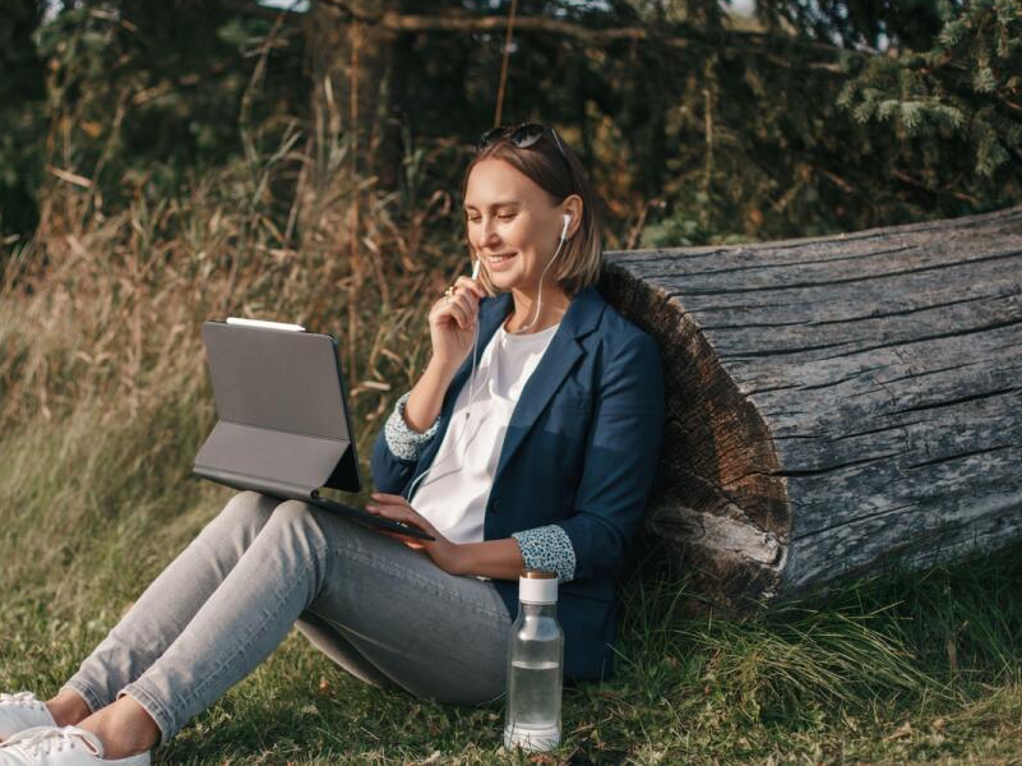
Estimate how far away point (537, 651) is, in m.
2.818
